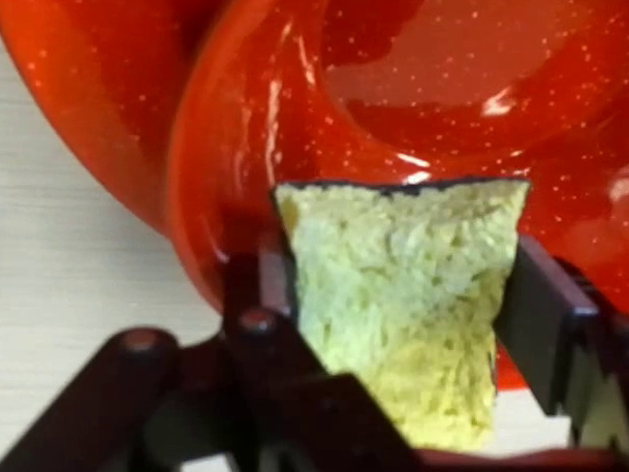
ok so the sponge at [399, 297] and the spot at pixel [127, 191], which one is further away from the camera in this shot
spot at pixel [127, 191]
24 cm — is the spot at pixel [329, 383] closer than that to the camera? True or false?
True.
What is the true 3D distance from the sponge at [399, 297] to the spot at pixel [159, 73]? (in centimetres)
7.4
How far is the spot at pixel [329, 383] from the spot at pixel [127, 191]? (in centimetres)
9.6
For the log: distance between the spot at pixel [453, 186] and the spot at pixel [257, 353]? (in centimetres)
6.1
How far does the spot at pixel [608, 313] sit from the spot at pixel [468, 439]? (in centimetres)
4.7
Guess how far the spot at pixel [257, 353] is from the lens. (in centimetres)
11.9
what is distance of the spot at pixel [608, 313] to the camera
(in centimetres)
13.5
